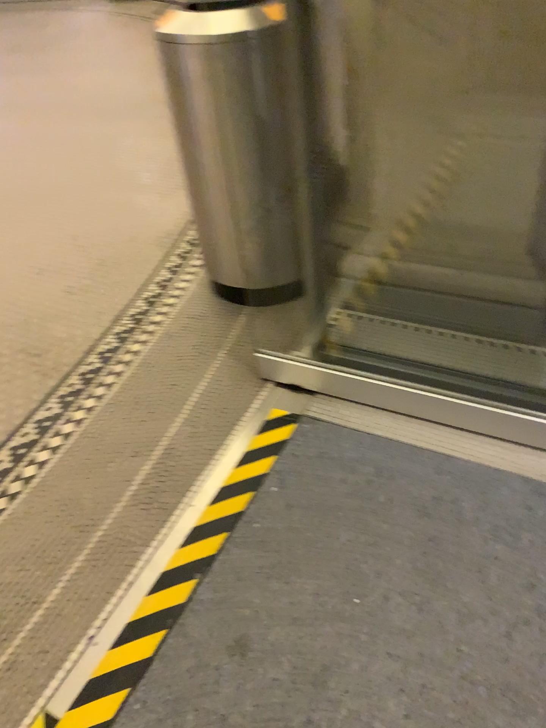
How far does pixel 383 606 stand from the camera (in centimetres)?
140

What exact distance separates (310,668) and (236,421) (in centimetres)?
81

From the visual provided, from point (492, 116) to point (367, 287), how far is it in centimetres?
77

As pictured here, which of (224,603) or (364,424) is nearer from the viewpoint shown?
(224,603)

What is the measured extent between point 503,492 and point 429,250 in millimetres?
914

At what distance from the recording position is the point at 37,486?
1.80 metres

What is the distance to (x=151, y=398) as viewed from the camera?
2.06 m

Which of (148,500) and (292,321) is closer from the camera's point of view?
(148,500)

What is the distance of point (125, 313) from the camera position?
2.51 metres

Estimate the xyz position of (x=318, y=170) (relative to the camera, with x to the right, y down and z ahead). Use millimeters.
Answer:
(165, -653, 2117)

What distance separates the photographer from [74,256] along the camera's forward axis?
2.98 meters

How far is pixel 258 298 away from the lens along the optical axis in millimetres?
2477

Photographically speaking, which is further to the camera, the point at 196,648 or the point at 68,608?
the point at 68,608

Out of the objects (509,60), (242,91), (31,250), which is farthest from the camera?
(31,250)

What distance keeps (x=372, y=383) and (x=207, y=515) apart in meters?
0.65

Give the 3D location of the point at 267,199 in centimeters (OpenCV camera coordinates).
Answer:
(-2, -56, 213)

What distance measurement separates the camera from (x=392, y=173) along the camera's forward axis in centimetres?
219

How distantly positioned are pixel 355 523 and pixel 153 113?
13.3 feet

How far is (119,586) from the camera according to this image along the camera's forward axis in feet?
4.95

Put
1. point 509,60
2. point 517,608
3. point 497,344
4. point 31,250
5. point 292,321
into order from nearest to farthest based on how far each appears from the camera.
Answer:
point 517,608
point 509,60
point 497,344
point 292,321
point 31,250

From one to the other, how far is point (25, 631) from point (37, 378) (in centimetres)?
101

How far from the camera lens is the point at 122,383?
214 centimetres

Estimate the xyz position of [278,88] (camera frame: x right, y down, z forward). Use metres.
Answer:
(0.02, -0.85, 1.91)
